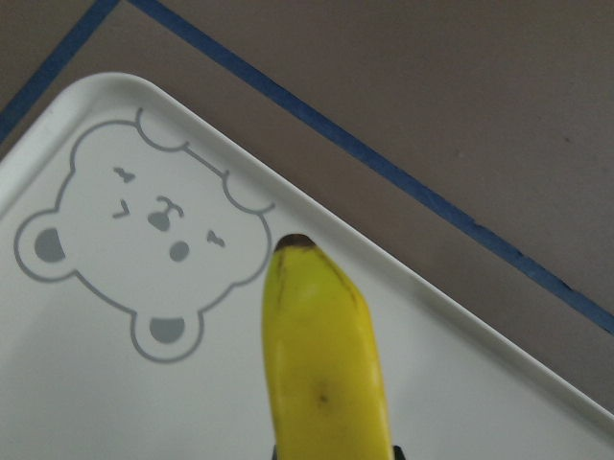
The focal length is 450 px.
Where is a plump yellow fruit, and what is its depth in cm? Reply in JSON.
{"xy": [324, 382], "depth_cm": 11.9}
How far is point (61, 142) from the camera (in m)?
0.225
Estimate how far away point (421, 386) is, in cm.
23.4
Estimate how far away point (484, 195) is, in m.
0.255
